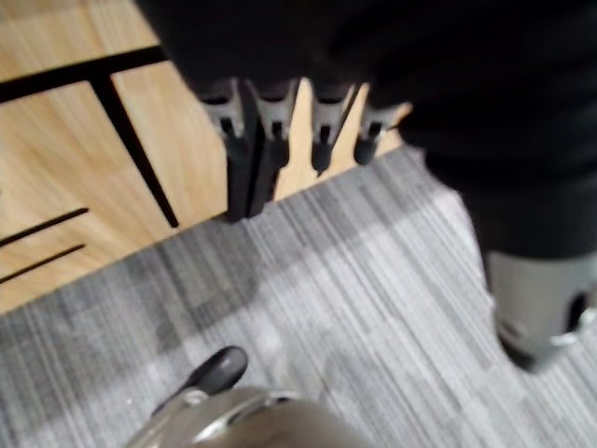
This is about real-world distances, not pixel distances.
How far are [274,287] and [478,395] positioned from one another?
581mm

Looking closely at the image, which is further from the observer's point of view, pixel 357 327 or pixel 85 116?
pixel 357 327

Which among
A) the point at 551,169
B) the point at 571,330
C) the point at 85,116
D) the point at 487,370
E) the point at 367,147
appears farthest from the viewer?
the point at 487,370

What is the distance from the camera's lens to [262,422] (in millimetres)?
171

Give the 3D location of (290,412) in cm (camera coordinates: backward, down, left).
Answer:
(-18.2, 11.5, 1.0)

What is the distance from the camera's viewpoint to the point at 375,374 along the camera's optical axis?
0.681 metres

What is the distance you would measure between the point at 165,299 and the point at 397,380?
0.582 meters

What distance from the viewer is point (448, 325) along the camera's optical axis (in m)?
0.753

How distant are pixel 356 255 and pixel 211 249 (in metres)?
0.380

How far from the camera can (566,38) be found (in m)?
0.060

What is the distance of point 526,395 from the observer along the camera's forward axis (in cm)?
73.8

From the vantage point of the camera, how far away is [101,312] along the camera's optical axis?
61.0 centimetres

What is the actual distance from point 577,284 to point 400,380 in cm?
69.1

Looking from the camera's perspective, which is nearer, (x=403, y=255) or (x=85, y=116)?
(x=85, y=116)

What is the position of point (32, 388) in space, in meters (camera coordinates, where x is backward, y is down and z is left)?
(-0.544, 0.305, 0.536)

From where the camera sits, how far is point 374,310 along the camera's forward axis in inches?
28.70

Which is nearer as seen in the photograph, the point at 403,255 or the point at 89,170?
the point at 89,170

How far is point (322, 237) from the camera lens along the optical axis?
76.5 centimetres

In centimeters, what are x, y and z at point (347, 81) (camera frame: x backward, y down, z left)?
(-9.3, -4.9, -1.3)

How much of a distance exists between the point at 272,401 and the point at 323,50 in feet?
0.656

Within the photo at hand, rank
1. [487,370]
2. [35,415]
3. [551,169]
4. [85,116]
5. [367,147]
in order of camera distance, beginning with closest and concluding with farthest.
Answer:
1. [551,169]
2. [367,147]
3. [85,116]
4. [35,415]
5. [487,370]

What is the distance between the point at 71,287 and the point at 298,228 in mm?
527

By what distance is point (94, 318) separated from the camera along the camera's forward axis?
1.980 ft
